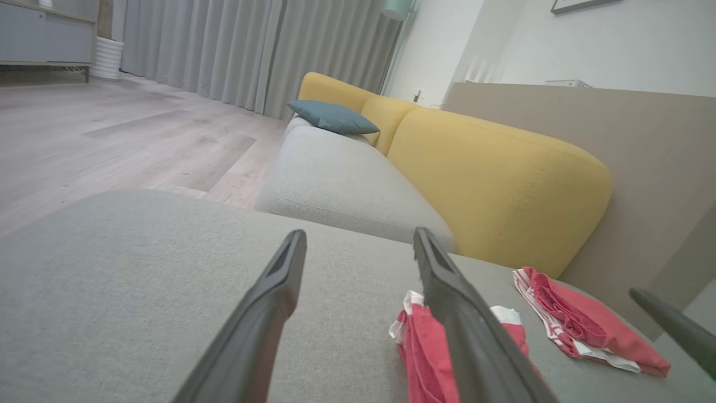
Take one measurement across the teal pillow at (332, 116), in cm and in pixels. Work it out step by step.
Real span ≈ 65.1 cm
Edges: (287, 103), (379, 131)
Span in the image = sqrt((379 - 287)^2 + (131 - 103)^2) = 96 px
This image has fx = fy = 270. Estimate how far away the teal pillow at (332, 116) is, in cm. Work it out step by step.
Distance from the camera = focal length * real span / span in the image = 270 * 65.1 / 96 = 183.1 cm
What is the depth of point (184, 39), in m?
3.049
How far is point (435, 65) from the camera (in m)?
2.136
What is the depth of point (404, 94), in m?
2.689
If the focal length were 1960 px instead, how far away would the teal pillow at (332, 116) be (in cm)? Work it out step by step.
Distance from the camera = focal length * real span / span in the image = 1960 * 65.1 / 96 = 1329.1 cm
